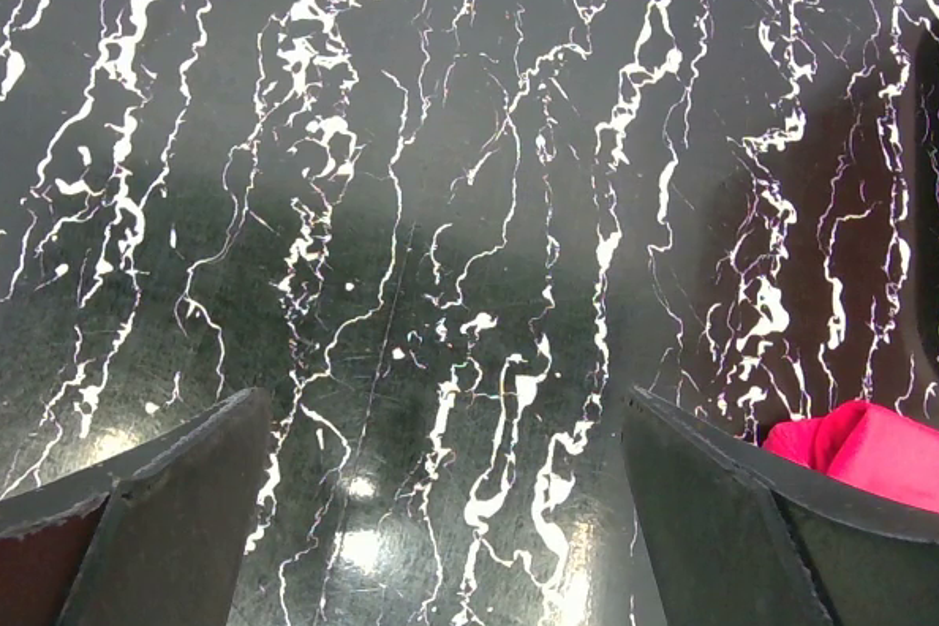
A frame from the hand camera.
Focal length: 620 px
Whether the cloth located at <863, 444> is to the gripper's right.
Yes.

how far forward must the claw go to be level with the cloth located at <863, 444>
(in metres) Digits only.
0.102

